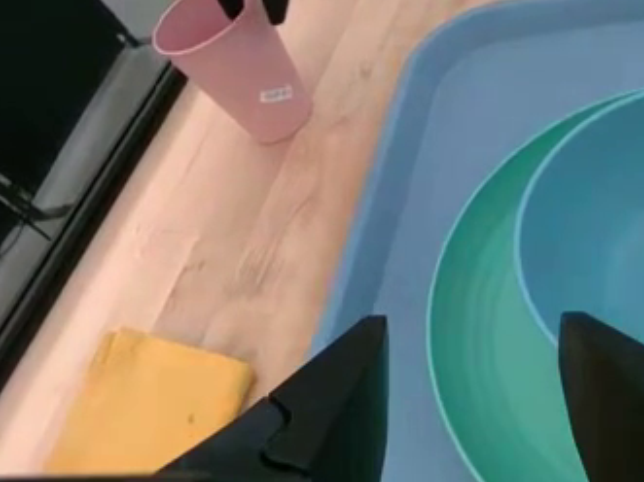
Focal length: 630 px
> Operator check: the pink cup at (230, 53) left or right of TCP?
left
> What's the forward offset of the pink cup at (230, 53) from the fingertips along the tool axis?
33.8 cm
